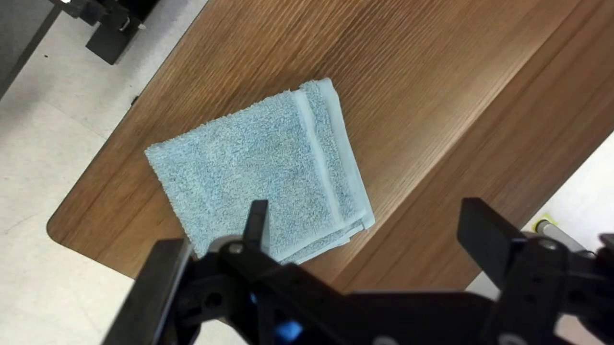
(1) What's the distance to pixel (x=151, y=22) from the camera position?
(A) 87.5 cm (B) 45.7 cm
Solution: A
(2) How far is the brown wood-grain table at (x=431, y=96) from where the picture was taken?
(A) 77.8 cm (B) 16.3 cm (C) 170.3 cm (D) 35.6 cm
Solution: D
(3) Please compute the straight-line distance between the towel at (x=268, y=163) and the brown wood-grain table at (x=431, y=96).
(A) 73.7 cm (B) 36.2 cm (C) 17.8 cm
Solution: C
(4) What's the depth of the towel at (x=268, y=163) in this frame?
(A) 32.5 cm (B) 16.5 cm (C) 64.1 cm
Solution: A
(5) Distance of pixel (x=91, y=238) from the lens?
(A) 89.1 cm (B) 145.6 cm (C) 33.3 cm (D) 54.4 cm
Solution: C
